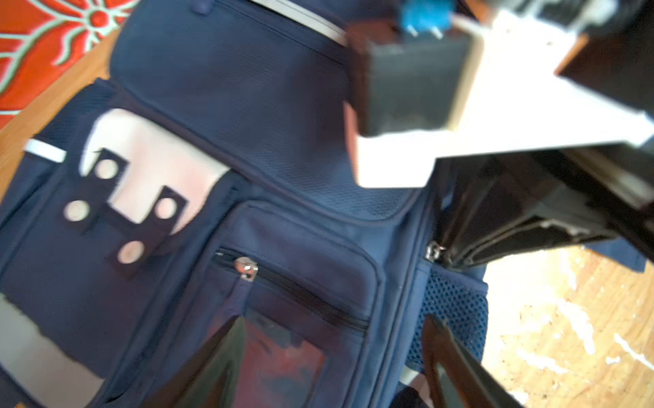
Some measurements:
Would the surface at x=477, y=224 be more than 2 inches from the camera in this shot?
A) No
B) Yes
B) Yes
Estimate, in the real 3D scene, the distance from the surface at x=121, y=250 to the surface at x=139, y=236.
A) 1.1 inches
B) 0.6 inches
B) 0.6 inches
Find the distance between the surface at x=470, y=208 and the surface at x=60, y=90.
A) 19.1 inches
B) 28.2 inches
A) 19.1 inches
Please tell me the depth of the surface at x=470, y=208 as seen from the camera.
A) 1.6 inches
B) 2.8 inches
C) 4.9 inches
C) 4.9 inches
What depth does the camera see the surface at x=139, y=236 at?
A) 6.3 inches
B) 9.3 inches
A) 6.3 inches
Work out how far the surface at x=187, y=260 is from the camera's viewpoint.
A) 3.3 inches
B) 6.2 inches
C) 11.5 inches
B) 6.2 inches
Which is farther out, the surface at x=60, y=90 or the surface at x=121, y=250?
A) the surface at x=60, y=90
B) the surface at x=121, y=250
A) the surface at x=60, y=90
Can you tell how far the surface at x=533, y=359 is from the camera?
A) 7.3 inches
B) 3.8 inches
C) 2.0 inches
A) 7.3 inches
